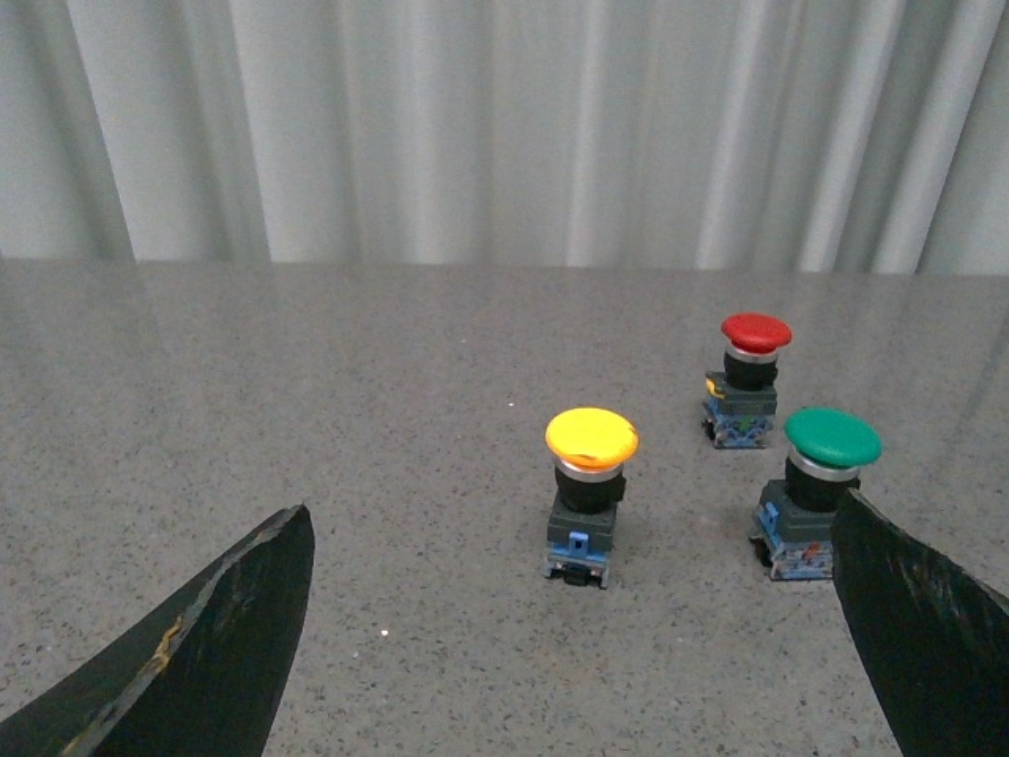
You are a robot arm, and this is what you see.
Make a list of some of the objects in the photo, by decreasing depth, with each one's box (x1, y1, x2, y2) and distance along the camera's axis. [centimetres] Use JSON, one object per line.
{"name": "green push button switch", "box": [784, 407, 883, 468], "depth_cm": 26.3}
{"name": "yellow push button switch", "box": [545, 407, 639, 472], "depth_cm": 25.8}

